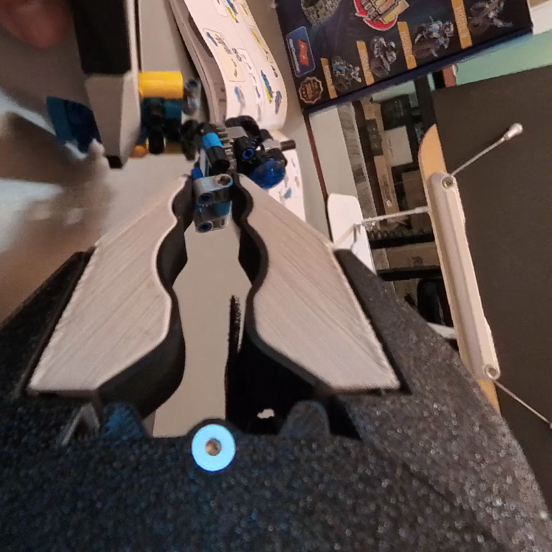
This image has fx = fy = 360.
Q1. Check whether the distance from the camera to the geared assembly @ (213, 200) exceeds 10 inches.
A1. no

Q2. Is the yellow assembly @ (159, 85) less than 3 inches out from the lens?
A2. no

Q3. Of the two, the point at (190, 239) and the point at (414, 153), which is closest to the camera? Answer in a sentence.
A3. Of the two, the point at (190, 239) and the point at (414, 153), the one nearest the camera is the point at (190, 239).

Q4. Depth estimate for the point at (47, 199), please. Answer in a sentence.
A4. The distance from the camera to the point at (47, 199) is 5.6 inches.

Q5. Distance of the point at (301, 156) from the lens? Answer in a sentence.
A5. Measured from the camera, the point at (301, 156) is 16.6 inches away.

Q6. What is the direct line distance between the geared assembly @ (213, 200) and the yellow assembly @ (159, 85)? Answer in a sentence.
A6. distance from the geared assembly @ (213, 200) to the yellow assembly @ (159, 85) is roughly 2.1 inches

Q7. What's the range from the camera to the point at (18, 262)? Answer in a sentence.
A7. The camera is separated from the point at (18, 262) by 5.2 inches.

